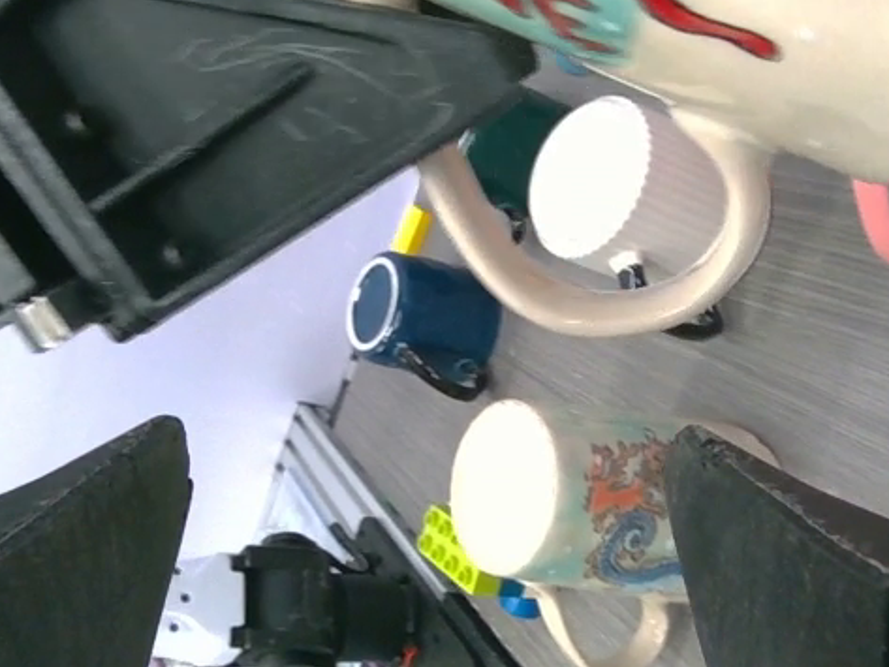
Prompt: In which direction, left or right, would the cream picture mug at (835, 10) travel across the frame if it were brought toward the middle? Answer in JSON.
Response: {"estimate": "left"}

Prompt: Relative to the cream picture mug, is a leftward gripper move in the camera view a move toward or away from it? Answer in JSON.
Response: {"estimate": "away from"}

